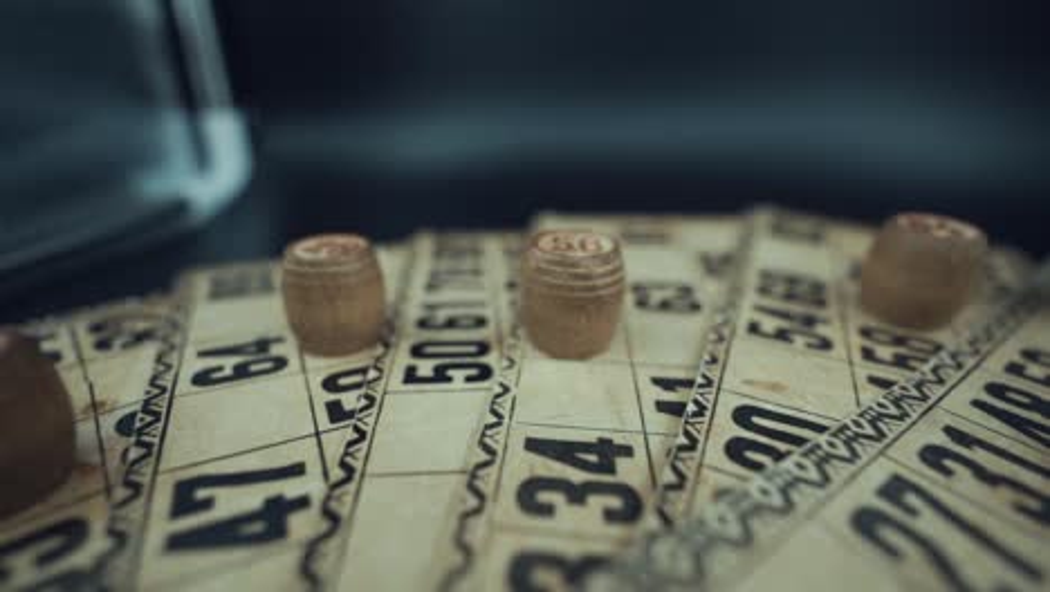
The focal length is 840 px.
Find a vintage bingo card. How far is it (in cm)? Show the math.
Position in the image: (797, 353)
Edges: (658, 492), (1012, 254)
Size in the image = √((1012 − 658)² + (492 − 254)²) = 427 px
Physical size ≈ 7.7 cm
Depth = focal length × physical size ÷ size in the image = 840 × 7.7 ÷ 427 = 15.1 cm
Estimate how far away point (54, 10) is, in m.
0.206
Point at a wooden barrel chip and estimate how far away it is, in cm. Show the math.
Position in the image: (573, 292)
Edges: (568, 357), (575, 232)
Size in the image = √((575 − 568)² + (357 − 232)²) = 125 px
Physical size ≈ 2.1 cm
Depth = focal length × physical size ÷ size in the image = 840 × 2.1 ÷ 125 = 14.1 cm
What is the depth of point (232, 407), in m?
0.136
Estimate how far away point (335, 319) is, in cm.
14.3
